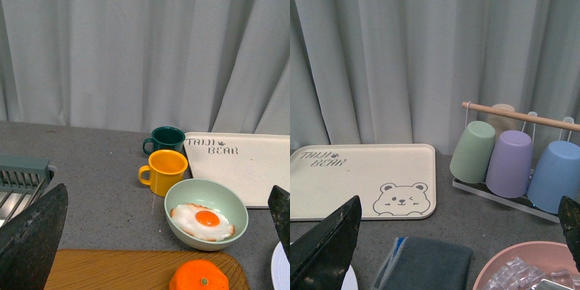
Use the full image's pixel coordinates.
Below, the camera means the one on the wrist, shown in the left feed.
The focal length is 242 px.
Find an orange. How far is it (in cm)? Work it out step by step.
Position in the image: (198, 277)
Edges: (174, 274), (225, 274)
Apparent span = 225 - 174 = 51 px
Actual span: about 6.1 cm
Distance = focal length * actual span / apparent span = 242 * 6.1 / 51 = 28.9 cm
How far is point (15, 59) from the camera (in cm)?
58.6
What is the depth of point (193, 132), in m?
0.686
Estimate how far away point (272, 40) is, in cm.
54.4
